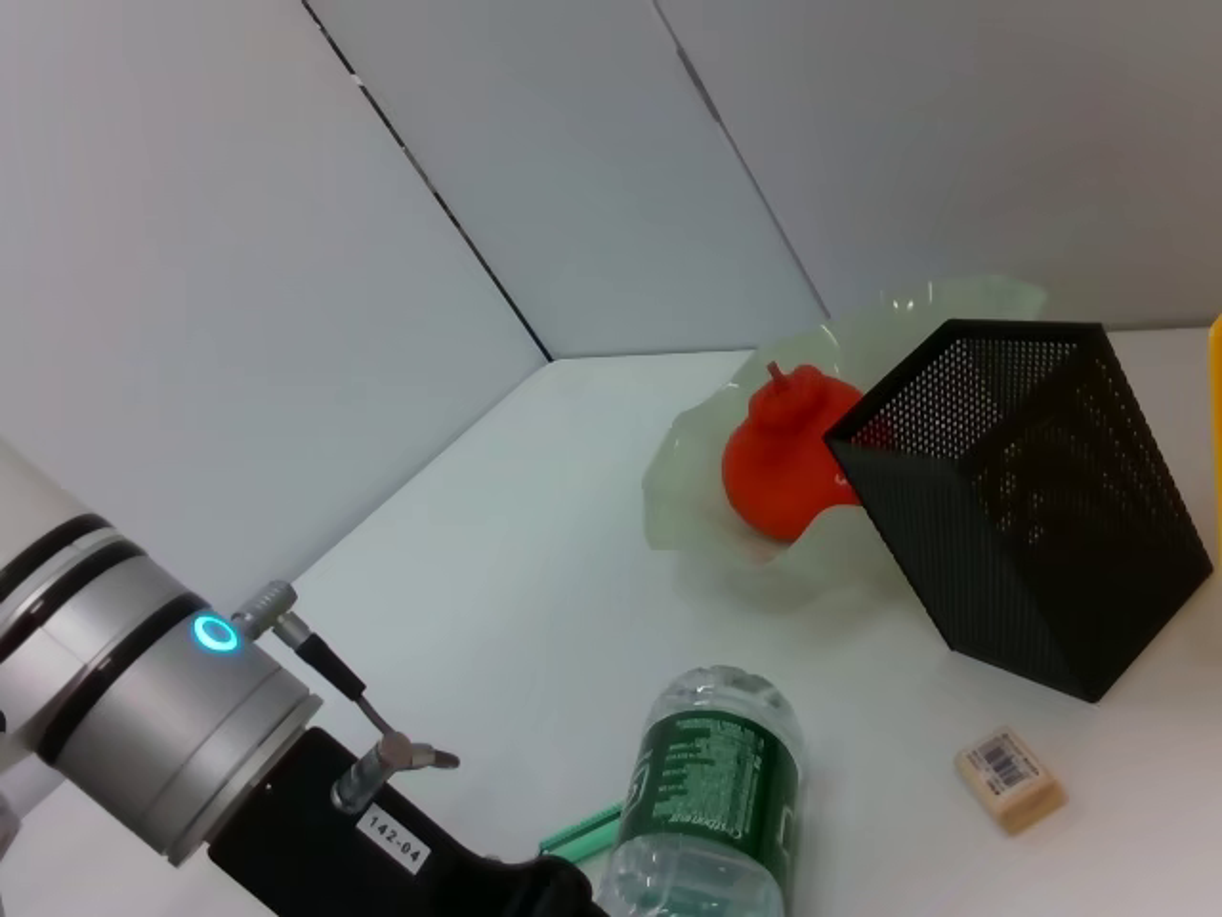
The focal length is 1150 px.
Comparing the pen holder seen at 1003,463 with the eraser seen at 1003,772, which is smaller in real life?
Answer:
eraser
If the robot picked up the bottle seen at 707,841, which horizontal direction would it need to carry it to reach the eraser seen at 1003,772?
Answer:
right
Which way sideways should the pen holder seen at 1003,463 move so that it sits halfway across the photo horizontally?
Answer:
left
Should the eraser seen at 1003,772 go down or up in the frame in order to reach the pen holder seen at 1003,463?
Answer:
up
Quick one: in the image, is the bottle seen at 707,841 down or up from the pen holder seen at 1003,463?
Answer:
down
